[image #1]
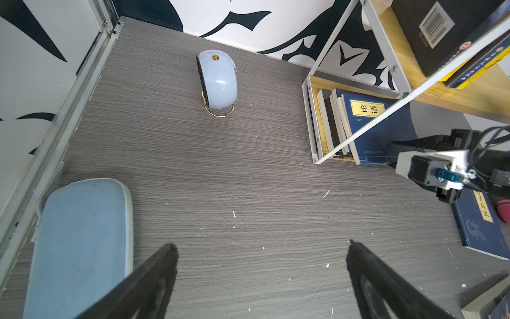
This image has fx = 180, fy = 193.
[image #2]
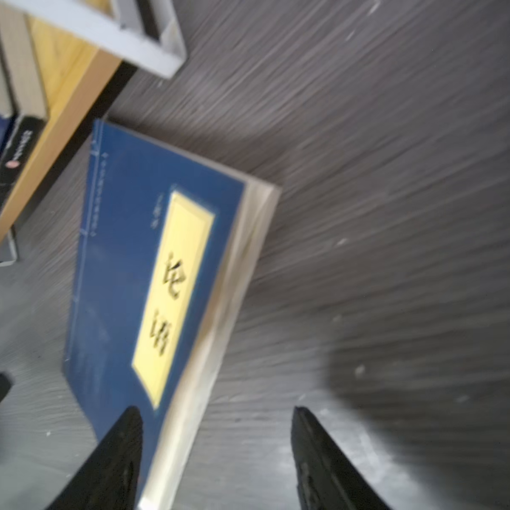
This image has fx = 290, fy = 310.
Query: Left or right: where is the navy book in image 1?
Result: Right.
